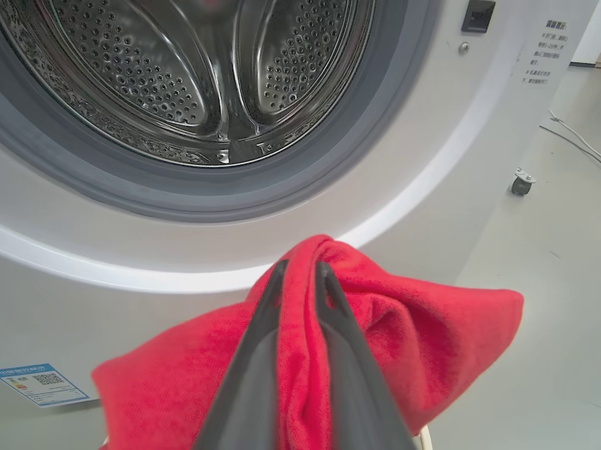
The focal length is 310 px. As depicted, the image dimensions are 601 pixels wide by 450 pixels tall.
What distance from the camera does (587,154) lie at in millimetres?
1111

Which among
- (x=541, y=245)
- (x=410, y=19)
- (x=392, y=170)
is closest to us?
(x=410, y=19)

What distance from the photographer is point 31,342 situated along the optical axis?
0.966 feet

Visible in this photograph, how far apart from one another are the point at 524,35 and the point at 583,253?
716mm

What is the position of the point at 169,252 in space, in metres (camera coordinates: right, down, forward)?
(-0.118, 0.026, 0.283)

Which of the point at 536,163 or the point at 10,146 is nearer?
the point at 10,146

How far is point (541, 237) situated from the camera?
0.72 m

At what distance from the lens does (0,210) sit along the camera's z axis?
223 mm

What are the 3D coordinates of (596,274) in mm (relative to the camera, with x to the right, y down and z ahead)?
(638, 107, 628)

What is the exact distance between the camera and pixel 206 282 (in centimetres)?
29.7

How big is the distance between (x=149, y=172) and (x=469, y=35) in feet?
0.86

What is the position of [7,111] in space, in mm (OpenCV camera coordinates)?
(-183, -71, 187)

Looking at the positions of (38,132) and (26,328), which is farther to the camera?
(26,328)

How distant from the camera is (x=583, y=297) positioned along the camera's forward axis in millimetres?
577

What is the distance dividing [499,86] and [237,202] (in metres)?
0.22

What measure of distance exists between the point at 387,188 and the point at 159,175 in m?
0.20

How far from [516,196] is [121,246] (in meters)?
0.97

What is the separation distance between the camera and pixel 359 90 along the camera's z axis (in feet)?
0.79

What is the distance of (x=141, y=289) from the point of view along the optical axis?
0.911 ft

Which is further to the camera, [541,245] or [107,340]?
[541,245]

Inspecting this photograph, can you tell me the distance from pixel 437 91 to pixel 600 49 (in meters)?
3.51

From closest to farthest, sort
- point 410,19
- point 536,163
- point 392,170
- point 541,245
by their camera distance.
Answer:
point 410,19 → point 392,170 → point 541,245 → point 536,163

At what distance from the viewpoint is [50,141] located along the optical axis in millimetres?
206
